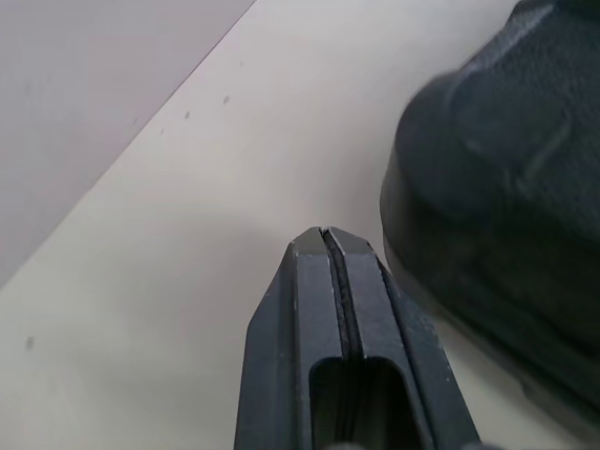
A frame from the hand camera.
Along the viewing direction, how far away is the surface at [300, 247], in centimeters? approx. 7.8 cm
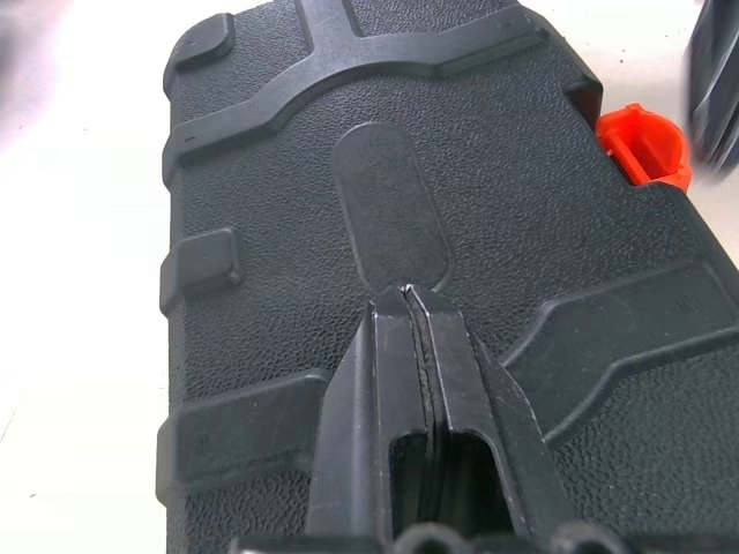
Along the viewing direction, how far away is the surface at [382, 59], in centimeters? approx. 15.3 cm
